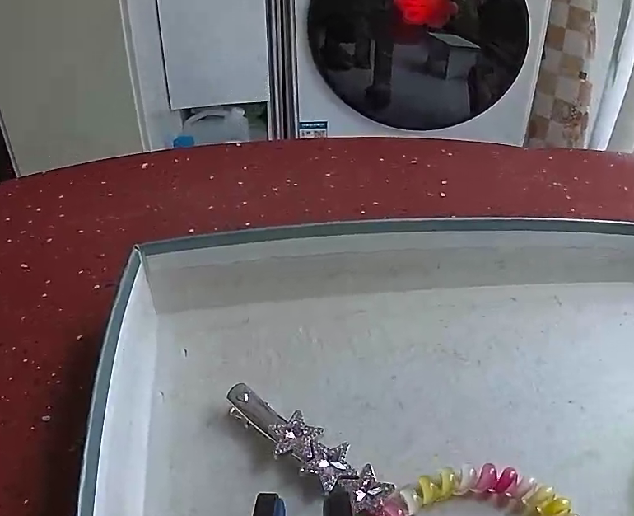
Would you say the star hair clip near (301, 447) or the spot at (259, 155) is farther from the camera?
That would be the spot at (259, 155).

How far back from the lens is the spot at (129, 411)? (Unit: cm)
It's roughly 15 cm from the lens.

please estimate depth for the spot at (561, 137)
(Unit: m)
Its depth is about 1.25 m.

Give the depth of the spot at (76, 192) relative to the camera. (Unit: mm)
Roughly 303 mm.

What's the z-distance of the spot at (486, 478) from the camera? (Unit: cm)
About 14 cm.

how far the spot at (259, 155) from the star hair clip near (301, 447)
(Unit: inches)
Around 9 in, point to point.

